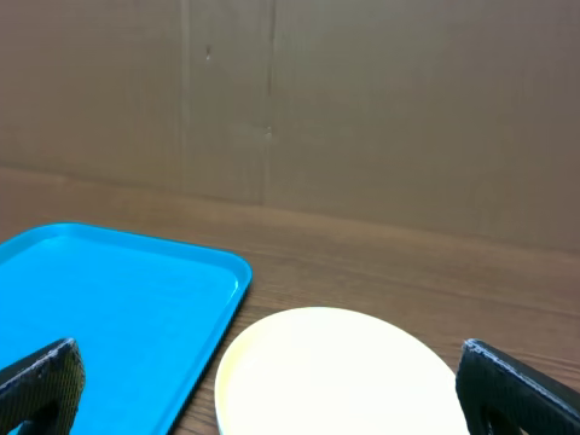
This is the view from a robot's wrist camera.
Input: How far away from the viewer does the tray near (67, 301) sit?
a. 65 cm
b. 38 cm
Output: b.
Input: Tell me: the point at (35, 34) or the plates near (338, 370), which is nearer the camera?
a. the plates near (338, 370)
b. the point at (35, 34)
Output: a.
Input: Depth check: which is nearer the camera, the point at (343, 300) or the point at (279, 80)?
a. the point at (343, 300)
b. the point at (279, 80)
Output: a.
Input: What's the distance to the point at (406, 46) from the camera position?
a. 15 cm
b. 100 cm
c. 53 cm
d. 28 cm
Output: c.
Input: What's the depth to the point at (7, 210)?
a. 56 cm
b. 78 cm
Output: a.
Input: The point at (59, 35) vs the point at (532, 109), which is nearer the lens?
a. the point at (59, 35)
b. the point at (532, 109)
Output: b.
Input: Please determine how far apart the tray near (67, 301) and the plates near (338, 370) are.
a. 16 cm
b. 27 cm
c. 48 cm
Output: b.
